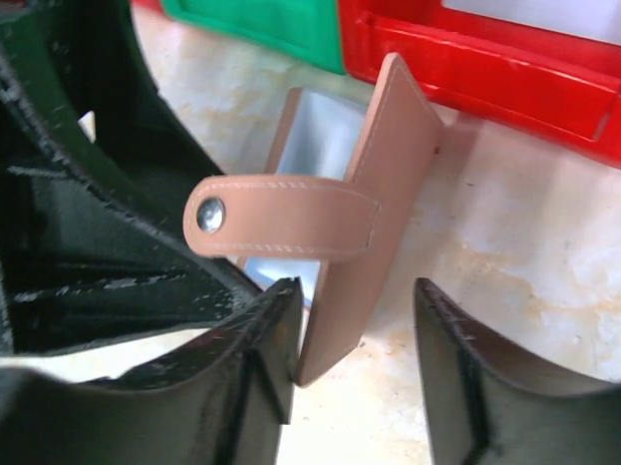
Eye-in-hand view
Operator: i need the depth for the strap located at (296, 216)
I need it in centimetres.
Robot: 10.8 cm.
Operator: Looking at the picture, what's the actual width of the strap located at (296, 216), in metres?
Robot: 0.020 m.
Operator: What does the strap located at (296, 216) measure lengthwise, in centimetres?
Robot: 5.2 cm.
